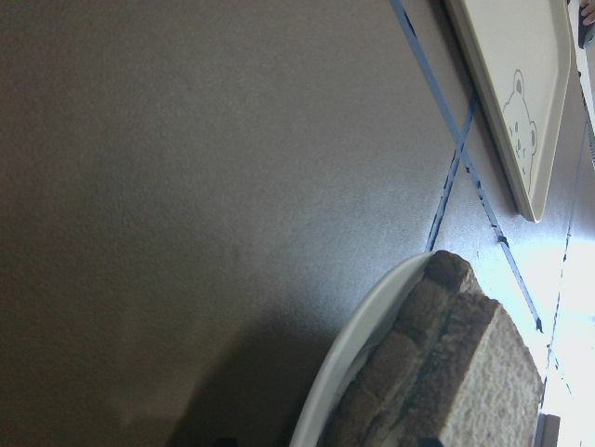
Estimate the camera's range to the spot at pixel (474, 319). Approx. 167 mm
Estimate the camera's range to the spot at pixel (529, 247). Approx. 452 mm
Estimate the camera's range to the spot at pixel (271, 299). Approx. 166 mm
Estimate the camera's range to the spot at pixel (473, 187). Approx. 323 mm
Estimate the camera's range to the spot at pixel (246, 184). Approx. 155 mm
Estimate the camera's range to the spot at pixel (504, 279). Approx. 389 mm
depth from camera for the spot at pixel (353, 30) Approx. 201 mm
